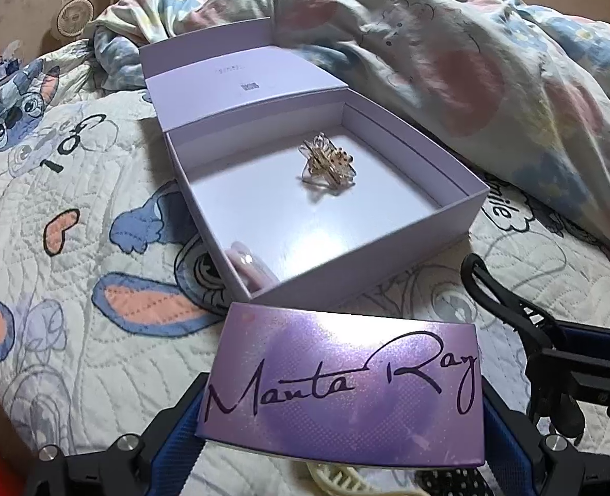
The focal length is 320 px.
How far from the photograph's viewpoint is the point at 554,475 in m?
0.042

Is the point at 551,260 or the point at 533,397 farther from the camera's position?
the point at 551,260

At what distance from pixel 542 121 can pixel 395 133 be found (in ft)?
0.651

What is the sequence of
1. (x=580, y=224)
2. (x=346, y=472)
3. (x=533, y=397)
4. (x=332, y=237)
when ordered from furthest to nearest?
(x=580, y=224) > (x=332, y=237) > (x=346, y=472) > (x=533, y=397)

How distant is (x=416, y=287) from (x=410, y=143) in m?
0.159

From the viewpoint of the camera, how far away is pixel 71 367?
0.577ft

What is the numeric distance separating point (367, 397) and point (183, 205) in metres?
0.269

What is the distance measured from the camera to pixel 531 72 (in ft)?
0.928

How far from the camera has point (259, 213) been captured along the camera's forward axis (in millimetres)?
286

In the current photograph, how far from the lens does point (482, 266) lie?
13.9 centimetres

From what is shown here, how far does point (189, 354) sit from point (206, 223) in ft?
0.292

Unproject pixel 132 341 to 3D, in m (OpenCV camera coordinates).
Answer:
(-0.128, 0.063, 0.199)

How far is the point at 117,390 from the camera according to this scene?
171 millimetres

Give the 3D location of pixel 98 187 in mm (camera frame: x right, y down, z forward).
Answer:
(-241, -77, 310)

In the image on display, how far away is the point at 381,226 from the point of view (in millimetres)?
281

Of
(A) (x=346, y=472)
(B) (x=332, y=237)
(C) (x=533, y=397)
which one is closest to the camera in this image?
(C) (x=533, y=397)

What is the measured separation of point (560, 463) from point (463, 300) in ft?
0.673

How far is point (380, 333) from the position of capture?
0.099m

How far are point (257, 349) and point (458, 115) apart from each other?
15.19 inches

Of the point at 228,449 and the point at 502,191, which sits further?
the point at 502,191

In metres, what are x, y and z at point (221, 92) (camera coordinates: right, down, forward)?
(-0.101, -0.184, 0.333)

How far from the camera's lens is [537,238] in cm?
29.5
